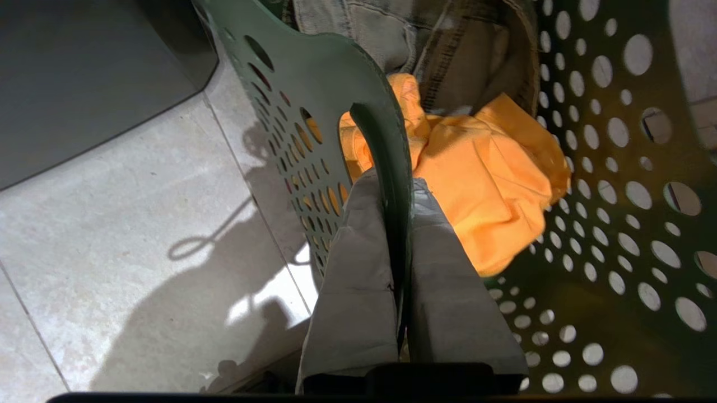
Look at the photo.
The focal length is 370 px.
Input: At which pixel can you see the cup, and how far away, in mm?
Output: This photo doesn't show any cup.
